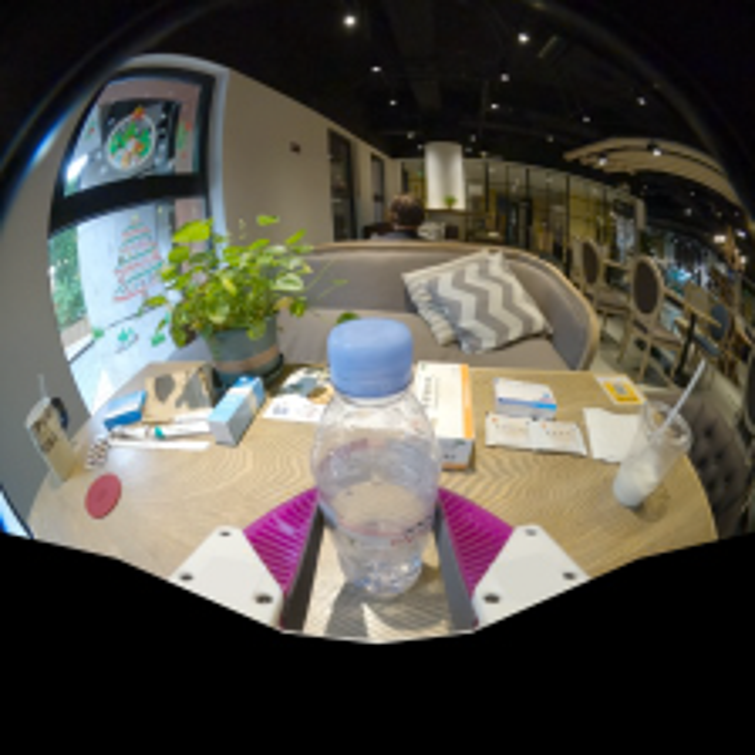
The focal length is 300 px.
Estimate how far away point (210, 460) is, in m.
0.33
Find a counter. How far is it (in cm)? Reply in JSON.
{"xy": [187, 490], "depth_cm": 28.2}
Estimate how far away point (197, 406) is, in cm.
41.7
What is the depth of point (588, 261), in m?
2.02
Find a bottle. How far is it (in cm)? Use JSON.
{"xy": [375, 466], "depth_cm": 10.7}
